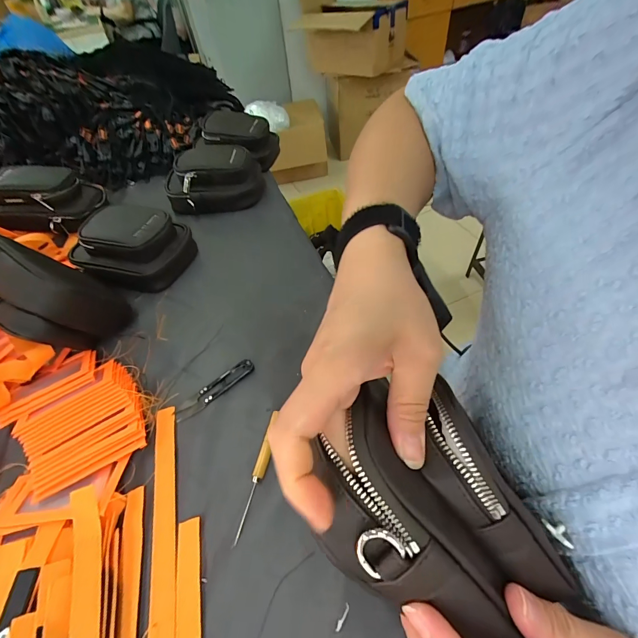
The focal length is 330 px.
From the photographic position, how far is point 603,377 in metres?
0.181

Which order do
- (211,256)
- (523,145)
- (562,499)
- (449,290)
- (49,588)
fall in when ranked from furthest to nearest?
(449,290), (211,256), (49,588), (523,145), (562,499)

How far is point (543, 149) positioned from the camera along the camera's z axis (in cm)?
21.6

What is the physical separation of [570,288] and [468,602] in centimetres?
17.5

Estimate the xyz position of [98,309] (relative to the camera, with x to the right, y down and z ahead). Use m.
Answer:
(-0.265, -0.011, 0.397)

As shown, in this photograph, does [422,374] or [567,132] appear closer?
[422,374]

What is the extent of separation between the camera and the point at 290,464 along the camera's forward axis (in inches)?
5.76

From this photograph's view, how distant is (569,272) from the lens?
0.197m

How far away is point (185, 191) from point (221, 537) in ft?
1.713

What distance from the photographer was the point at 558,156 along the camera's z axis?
0.205 metres

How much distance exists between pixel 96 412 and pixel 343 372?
0.328 metres

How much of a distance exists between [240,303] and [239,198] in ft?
0.764

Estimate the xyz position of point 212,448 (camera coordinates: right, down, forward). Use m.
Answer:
(-0.110, 0.134, 0.344)

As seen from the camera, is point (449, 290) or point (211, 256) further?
point (449, 290)

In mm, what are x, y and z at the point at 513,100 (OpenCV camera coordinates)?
(135, -152, 231)

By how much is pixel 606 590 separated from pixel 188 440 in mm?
341

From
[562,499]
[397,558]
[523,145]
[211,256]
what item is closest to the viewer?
[397,558]

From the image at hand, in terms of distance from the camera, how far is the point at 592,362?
0.606 ft

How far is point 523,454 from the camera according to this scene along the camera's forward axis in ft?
0.687

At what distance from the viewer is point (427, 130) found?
0.280 m

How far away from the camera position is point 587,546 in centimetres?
17.9

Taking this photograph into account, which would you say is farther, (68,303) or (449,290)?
(449,290)

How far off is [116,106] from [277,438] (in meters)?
0.840
